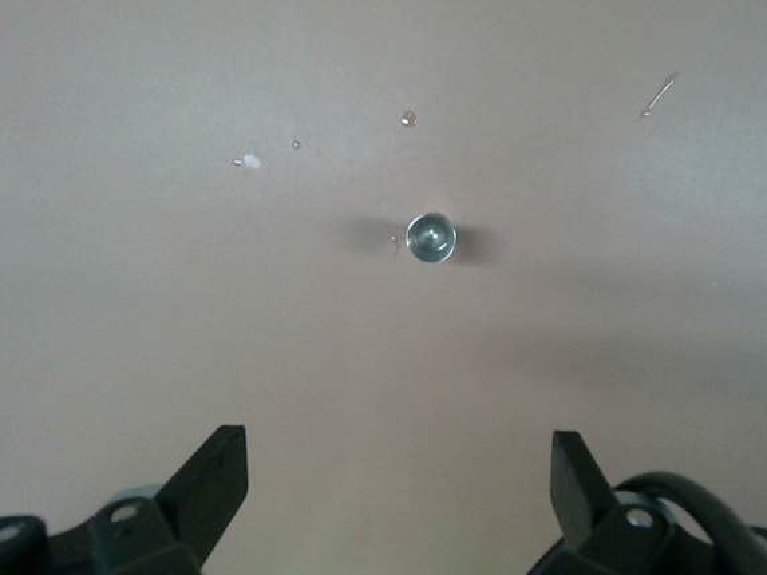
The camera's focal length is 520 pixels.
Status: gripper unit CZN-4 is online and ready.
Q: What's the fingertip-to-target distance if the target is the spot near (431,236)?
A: 37.5 centimeters.
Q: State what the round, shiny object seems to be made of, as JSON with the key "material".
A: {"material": "metal"}
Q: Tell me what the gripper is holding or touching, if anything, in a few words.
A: Nothing
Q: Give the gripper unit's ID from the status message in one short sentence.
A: The gripper unit's ID is CZN-4.
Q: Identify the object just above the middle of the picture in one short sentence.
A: It is a small, round, shiny silver object that looks like a cup or a ball.
